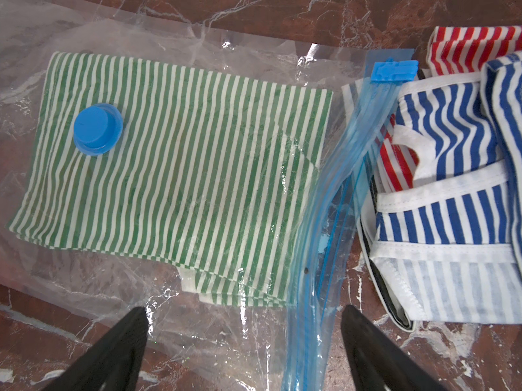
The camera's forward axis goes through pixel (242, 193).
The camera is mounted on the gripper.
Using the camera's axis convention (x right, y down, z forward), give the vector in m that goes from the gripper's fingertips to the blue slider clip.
[0.120, -0.143, 0.081]
